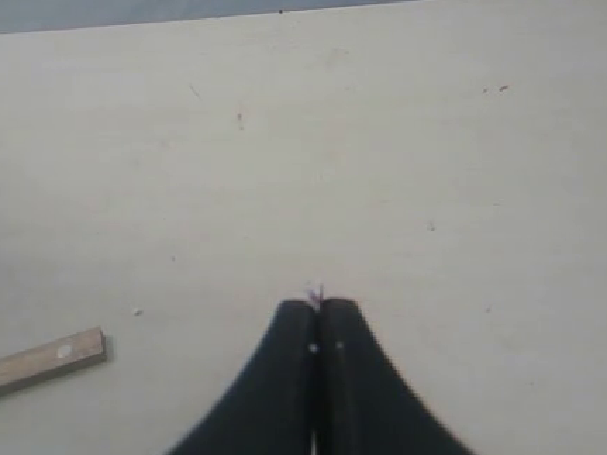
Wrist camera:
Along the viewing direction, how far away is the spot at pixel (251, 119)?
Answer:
51.0 centimeters
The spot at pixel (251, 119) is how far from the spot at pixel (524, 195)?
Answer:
20.6 centimeters
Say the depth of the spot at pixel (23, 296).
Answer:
39.0 centimeters
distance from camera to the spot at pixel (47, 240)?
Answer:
42.5 centimeters
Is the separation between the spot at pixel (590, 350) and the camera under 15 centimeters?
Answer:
no
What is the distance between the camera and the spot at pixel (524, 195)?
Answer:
41.5 centimeters
